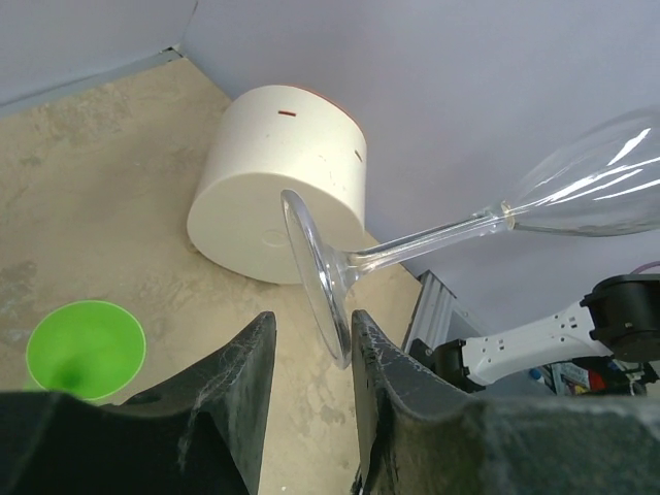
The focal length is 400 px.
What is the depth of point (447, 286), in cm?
96.1
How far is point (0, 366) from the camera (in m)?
0.41
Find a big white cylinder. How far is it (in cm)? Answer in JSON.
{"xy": [285, 138], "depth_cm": 48.1}
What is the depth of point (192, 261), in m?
0.60
